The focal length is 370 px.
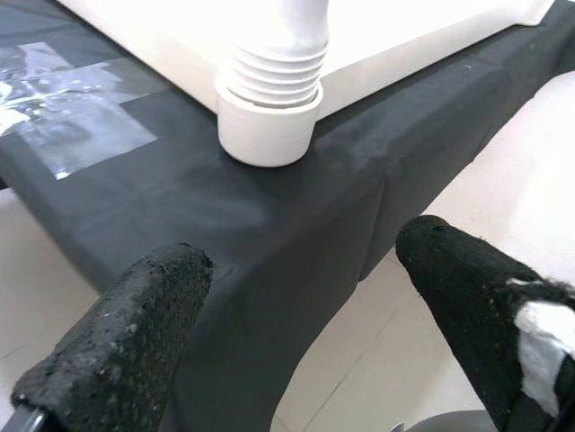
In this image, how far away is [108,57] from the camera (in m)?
0.265

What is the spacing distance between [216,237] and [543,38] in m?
0.535

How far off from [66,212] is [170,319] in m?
0.122

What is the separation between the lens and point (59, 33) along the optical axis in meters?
0.277

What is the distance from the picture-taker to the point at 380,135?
245 mm

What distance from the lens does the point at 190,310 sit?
8.7 centimetres

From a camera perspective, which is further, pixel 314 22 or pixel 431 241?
pixel 314 22

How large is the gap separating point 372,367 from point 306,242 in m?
0.733

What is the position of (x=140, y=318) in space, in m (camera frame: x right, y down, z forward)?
(-0.027, 0.019, 0.065)

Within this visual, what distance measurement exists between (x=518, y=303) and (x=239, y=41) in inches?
5.75

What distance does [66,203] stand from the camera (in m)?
0.168

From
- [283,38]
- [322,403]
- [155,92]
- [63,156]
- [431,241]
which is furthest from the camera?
[322,403]

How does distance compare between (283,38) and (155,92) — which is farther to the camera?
(155,92)

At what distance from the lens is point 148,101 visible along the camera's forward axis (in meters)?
0.235

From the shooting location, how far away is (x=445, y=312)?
0.082m

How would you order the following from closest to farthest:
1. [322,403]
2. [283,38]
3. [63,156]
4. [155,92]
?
[283,38], [63,156], [155,92], [322,403]

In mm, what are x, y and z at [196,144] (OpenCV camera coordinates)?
(-56, -40, 212)

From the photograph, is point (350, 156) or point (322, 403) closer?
point (350, 156)

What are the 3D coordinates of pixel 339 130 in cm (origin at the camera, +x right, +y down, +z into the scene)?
(3.0, -5.5, 24.0)

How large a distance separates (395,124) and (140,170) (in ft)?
0.562

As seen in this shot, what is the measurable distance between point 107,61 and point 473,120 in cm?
31.0

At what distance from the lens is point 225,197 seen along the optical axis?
18.4 cm

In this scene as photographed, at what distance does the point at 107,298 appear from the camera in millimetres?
68
